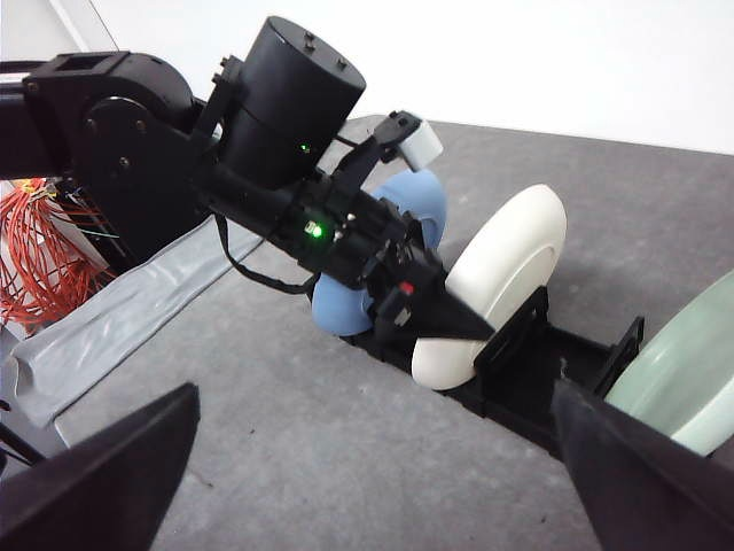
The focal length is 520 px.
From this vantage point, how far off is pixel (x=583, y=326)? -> 52.4 centimeters
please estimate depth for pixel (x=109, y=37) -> 178.7 centimeters
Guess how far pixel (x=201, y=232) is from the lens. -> 91.9 centimeters
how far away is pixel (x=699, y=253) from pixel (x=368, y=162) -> 41.3 centimeters
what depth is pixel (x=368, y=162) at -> 33.1 centimeters
